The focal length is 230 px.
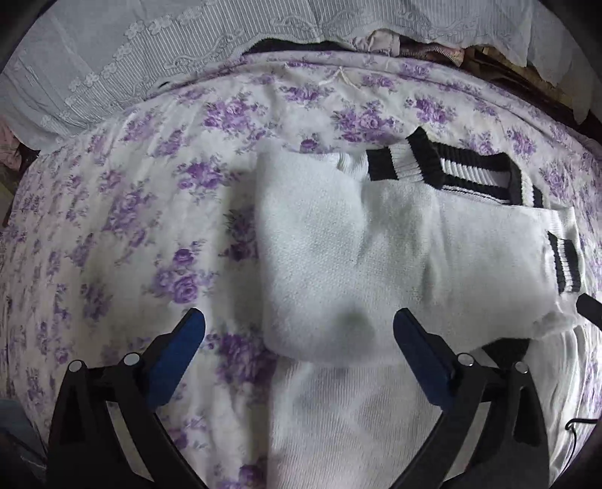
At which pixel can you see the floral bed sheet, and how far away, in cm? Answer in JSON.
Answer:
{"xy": [132, 226], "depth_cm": 17.5}

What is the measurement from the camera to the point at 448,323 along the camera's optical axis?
11.6 centimetres

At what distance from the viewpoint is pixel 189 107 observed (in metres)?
0.239

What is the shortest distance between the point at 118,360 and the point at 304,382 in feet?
0.446

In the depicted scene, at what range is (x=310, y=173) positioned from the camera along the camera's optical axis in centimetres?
16.2

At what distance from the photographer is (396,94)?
0.219 m

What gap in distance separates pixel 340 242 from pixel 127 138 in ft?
1.096

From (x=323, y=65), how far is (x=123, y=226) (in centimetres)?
31.9

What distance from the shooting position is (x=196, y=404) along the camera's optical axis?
11.5 cm

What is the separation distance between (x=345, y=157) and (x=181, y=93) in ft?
0.909

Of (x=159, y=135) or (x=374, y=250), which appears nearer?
(x=374, y=250)

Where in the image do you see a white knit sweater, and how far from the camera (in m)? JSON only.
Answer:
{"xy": [339, 245], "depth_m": 0.144}

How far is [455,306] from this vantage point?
0.391ft

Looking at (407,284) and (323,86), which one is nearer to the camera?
(407,284)

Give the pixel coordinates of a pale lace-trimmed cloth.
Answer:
(113, 56)

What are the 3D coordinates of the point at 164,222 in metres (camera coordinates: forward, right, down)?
(0.172, -0.114, -0.021)

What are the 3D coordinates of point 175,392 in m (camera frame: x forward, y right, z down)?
(0.115, -0.082, 0.097)

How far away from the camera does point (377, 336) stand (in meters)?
0.119

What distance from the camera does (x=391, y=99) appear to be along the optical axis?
0.220 metres
